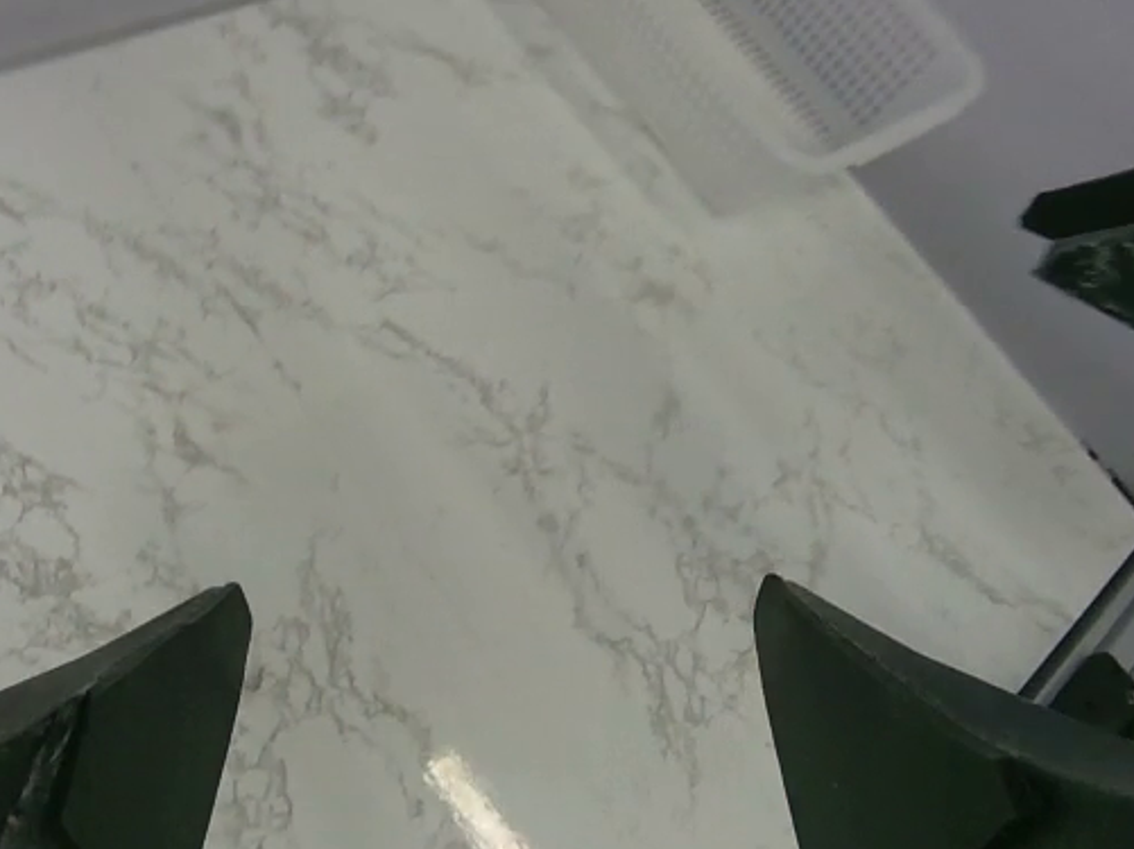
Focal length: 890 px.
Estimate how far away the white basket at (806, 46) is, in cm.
69.4
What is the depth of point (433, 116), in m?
0.633
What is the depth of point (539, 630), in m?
0.515
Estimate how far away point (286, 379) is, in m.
0.524
